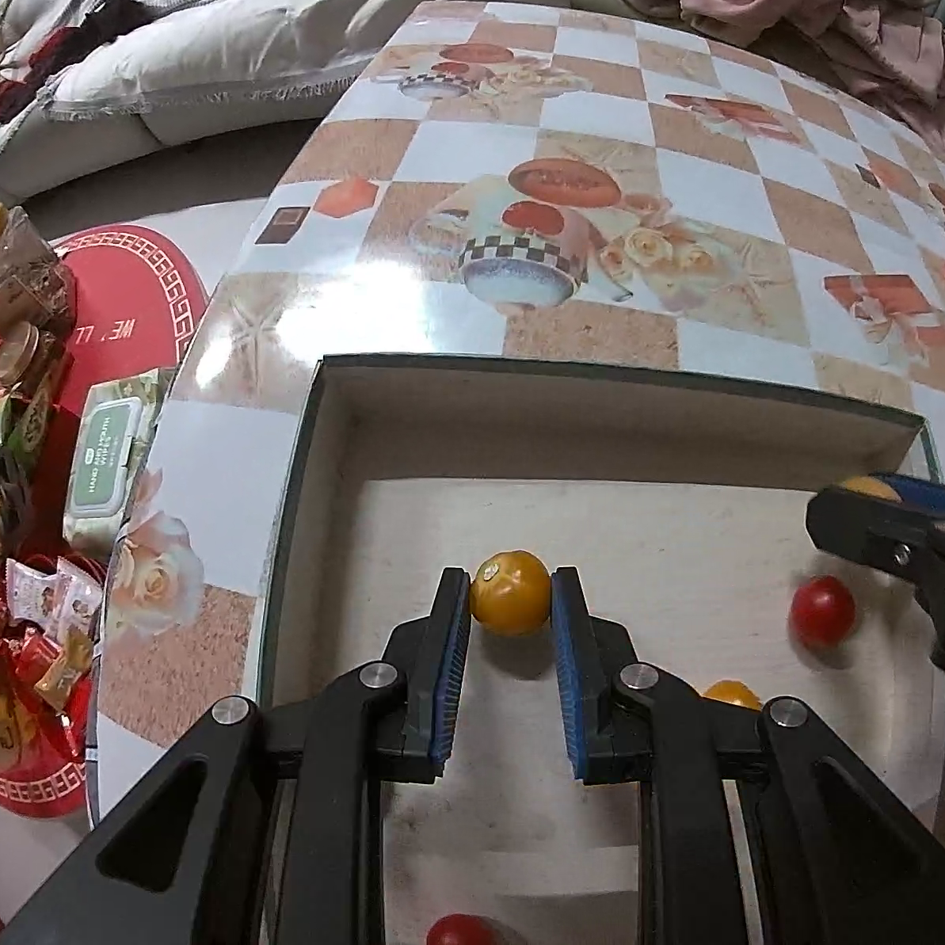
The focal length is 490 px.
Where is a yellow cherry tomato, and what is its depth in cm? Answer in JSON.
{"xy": [512, 581], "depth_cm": 11.8}
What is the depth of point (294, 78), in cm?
69.5
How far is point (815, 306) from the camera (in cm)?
19.1
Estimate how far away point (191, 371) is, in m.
0.164
